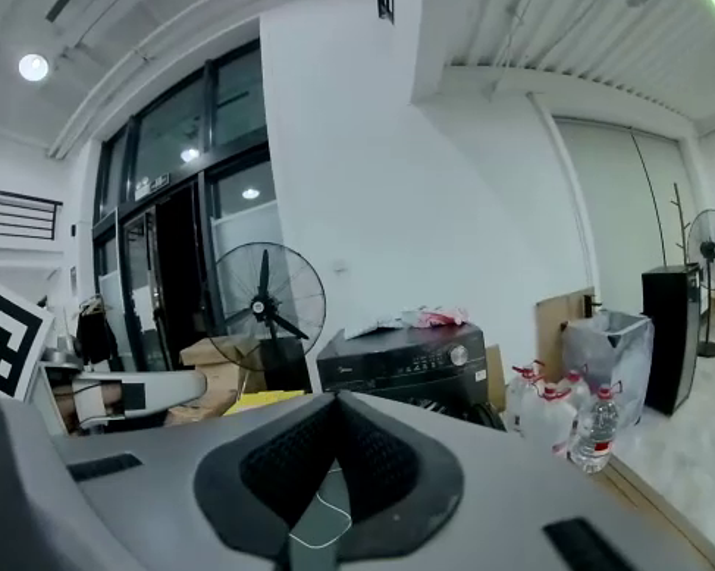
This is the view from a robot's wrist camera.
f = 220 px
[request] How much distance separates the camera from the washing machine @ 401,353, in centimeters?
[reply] 70 cm
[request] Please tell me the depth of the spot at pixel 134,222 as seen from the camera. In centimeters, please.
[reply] 196 cm
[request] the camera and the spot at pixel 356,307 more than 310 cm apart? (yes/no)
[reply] no
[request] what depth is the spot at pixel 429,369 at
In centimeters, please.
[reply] 69 cm
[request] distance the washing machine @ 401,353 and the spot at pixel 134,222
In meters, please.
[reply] 3.35 m
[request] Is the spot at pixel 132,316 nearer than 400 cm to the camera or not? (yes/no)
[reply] yes
